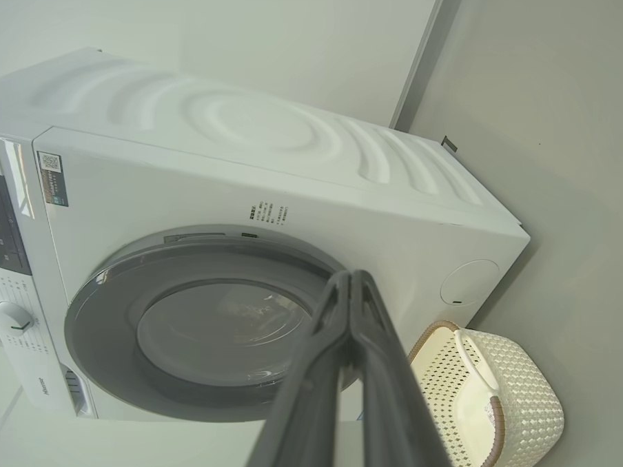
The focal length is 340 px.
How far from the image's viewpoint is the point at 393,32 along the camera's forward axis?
862 mm

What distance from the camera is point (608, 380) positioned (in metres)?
0.381

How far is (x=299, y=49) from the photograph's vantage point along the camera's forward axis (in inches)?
33.85

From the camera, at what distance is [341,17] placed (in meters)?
0.835

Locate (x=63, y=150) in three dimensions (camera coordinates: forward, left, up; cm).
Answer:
(33.3, 22.3, 7.5)

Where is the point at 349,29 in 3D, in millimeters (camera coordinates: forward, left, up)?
(849, -93, 509)

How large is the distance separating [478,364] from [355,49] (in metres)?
0.794

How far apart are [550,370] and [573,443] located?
3.75 inches

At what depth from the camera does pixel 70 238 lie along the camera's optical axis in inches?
15.19

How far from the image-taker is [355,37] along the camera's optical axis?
0.862 metres

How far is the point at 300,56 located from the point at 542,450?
0.918 meters

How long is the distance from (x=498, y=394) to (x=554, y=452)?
186 millimetres

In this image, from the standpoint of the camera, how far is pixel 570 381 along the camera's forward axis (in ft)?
1.391

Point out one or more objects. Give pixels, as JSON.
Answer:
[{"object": "machine", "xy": [203, 170]}]

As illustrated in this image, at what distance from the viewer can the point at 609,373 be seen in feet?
1.246
